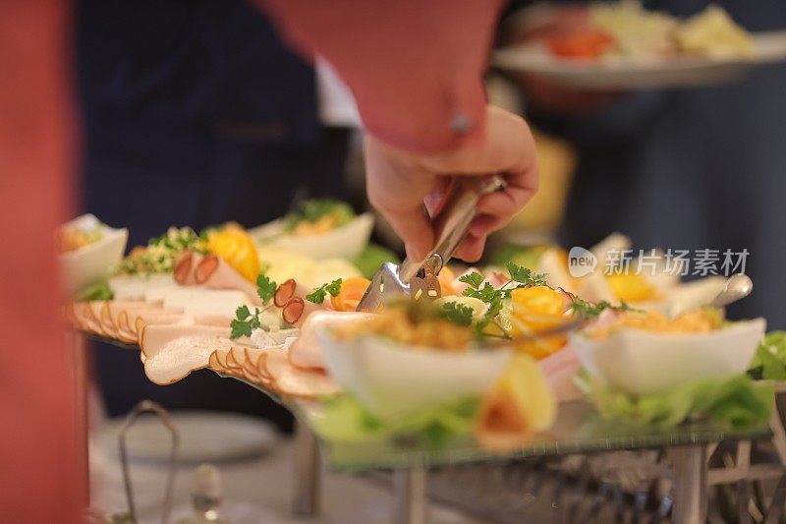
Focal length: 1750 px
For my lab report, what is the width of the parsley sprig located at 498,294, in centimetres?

5.0 cm

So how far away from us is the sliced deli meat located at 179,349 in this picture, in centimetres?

116.4 cm

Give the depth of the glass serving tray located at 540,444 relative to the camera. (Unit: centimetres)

95.6 cm

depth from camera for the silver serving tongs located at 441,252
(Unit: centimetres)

112.4 cm

